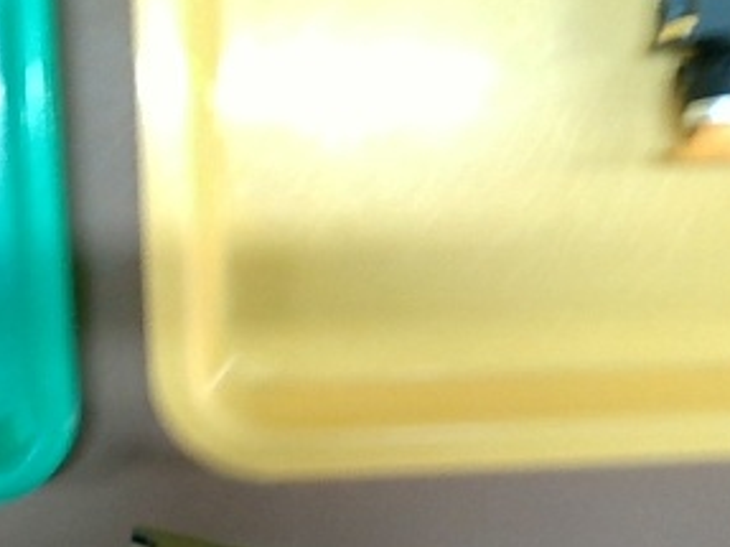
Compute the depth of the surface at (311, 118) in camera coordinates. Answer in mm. The camera is 325 mm from the surface at (311, 118).
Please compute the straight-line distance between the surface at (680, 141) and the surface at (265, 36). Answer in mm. Just about 143 mm.
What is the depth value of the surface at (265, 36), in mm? Around 320 mm.
